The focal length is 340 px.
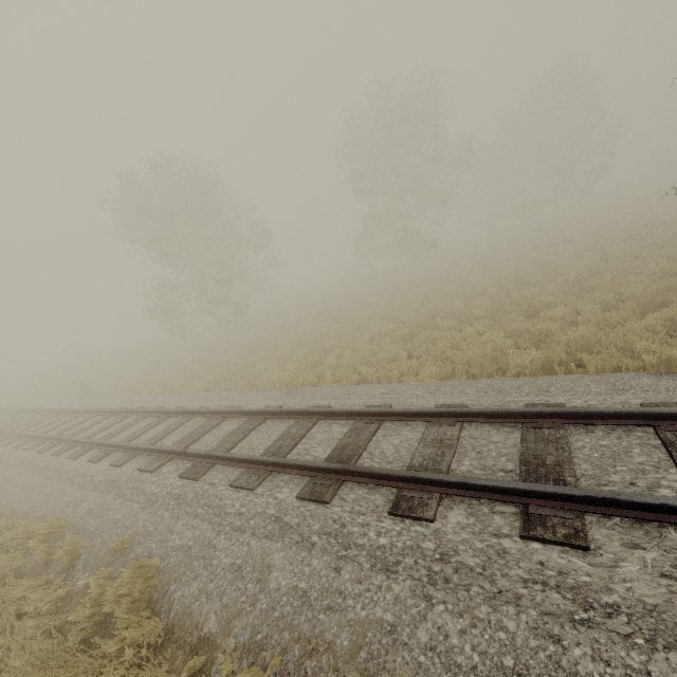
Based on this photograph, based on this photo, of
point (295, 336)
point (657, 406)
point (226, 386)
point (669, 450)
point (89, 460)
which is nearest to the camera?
point (669, 450)

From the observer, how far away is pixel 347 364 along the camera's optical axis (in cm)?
1034

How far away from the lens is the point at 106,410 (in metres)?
11.2

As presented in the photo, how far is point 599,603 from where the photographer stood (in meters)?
2.67

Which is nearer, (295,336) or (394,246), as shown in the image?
(295,336)

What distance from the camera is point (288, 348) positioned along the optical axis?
13.7 meters

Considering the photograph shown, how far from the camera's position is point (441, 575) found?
326 centimetres

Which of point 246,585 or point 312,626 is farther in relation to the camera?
point 246,585

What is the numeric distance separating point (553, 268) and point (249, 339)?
1543 centimetres

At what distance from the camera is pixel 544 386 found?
5.96m

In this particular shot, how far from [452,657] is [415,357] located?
7744 mm

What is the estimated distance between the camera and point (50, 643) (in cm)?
398

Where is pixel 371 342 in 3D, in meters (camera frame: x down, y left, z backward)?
(0.13, -1.19, -12.09)

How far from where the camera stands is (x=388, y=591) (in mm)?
3297

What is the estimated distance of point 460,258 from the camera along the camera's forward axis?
2573 cm

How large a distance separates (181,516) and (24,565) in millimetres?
3083

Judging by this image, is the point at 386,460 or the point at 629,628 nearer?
the point at 629,628

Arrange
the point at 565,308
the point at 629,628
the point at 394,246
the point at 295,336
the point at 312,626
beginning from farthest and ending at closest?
1. the point at 394,246
2. the point at 295,336
3. the point at 565,308
4. the point at 312,626
5. the point at 629,628

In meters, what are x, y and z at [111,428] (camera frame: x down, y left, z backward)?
(2.66, 6.68, -9.96)

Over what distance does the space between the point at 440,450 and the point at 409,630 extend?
7.36 feet
